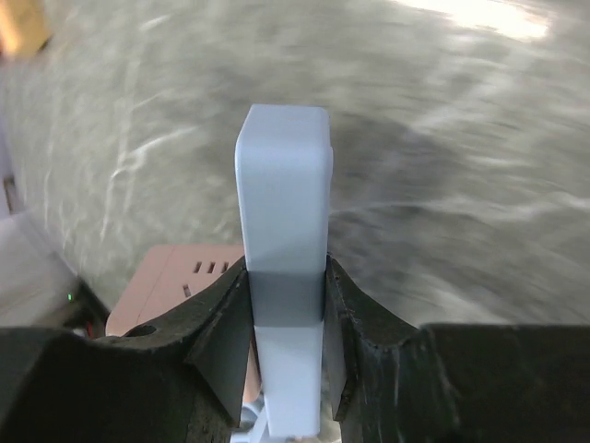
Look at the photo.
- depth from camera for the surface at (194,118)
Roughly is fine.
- 0.23 meters
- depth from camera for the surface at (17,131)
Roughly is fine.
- 0.50 meters
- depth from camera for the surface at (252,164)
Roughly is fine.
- 0.10 meters
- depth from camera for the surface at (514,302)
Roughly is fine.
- 0.14 meters
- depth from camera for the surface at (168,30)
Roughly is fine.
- 0.22 meters
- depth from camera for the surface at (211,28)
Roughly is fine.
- 0.20 meters
